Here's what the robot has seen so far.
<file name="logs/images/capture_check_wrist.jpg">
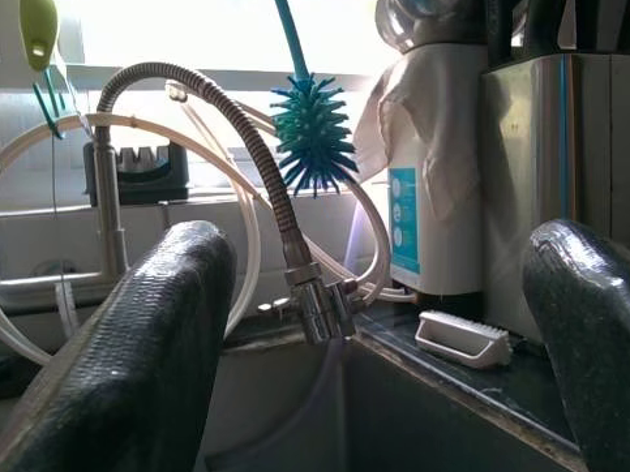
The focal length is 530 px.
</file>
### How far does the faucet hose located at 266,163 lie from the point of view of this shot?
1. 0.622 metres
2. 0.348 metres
2

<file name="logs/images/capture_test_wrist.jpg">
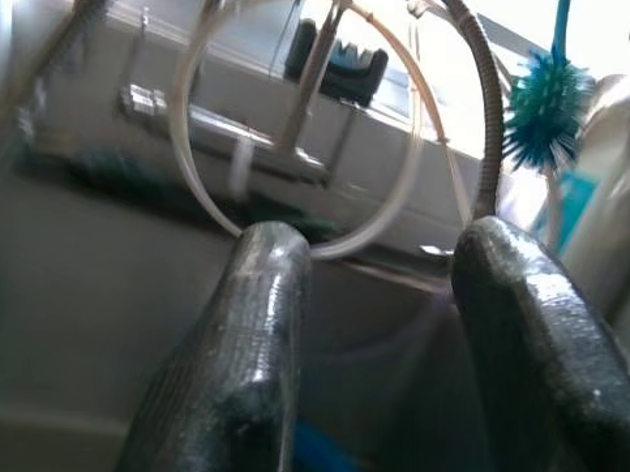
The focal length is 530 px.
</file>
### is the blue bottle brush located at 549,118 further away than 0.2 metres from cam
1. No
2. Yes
2

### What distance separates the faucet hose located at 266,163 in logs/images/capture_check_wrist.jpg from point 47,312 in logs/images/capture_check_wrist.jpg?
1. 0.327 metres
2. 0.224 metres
2

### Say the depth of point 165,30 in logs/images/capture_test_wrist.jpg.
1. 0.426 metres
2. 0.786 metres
1

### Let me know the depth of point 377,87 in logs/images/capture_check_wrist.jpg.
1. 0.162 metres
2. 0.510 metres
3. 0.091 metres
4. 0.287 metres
2

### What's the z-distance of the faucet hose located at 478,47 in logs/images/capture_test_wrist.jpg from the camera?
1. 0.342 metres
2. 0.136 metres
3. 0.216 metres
1

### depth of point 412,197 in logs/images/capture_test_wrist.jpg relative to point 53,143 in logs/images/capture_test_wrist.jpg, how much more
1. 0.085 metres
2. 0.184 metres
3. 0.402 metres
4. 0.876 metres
1

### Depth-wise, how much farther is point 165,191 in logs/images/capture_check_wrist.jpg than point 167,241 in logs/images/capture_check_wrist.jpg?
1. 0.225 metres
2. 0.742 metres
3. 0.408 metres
3

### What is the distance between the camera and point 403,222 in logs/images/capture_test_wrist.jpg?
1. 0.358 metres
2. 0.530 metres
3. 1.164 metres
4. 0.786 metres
2

